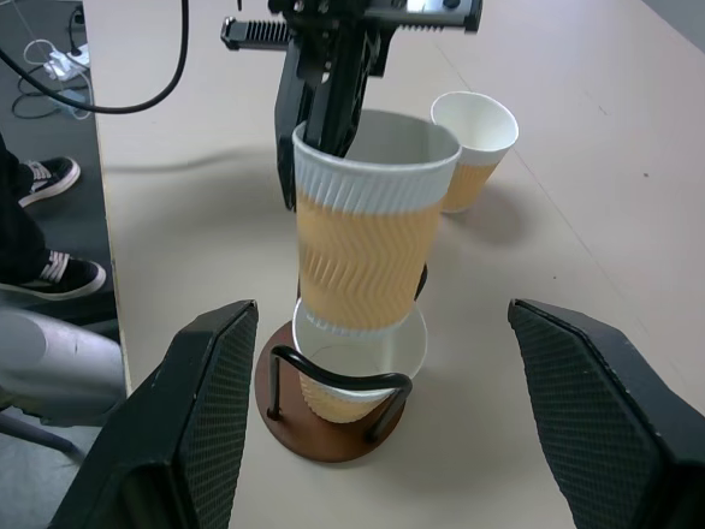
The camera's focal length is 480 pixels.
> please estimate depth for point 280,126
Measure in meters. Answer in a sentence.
Along the camera's viewing axis, point 280,126 is 0.201 meters out.
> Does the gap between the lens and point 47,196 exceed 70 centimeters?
yes
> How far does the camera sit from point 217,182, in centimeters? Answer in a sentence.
The depth of point 217,182 is 41.6 centimeters.
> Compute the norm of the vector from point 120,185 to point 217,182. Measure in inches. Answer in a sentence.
Taking depth into account, point 120,185 and point 217,182 are 3.2 inches apart.
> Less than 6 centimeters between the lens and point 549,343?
no
